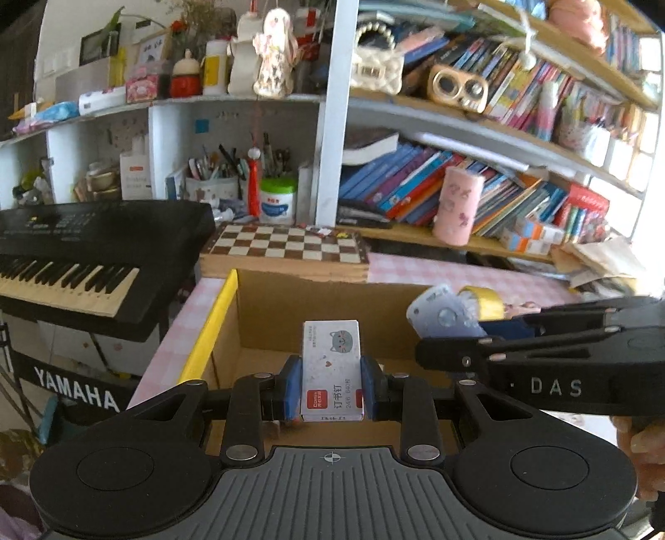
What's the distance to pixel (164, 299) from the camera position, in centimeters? 43 centimeters
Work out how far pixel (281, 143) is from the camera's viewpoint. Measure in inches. 30 inches
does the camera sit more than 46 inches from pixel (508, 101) no
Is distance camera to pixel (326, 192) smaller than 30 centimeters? no
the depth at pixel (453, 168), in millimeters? 597 millimeters
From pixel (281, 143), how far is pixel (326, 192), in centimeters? 29 centimeters
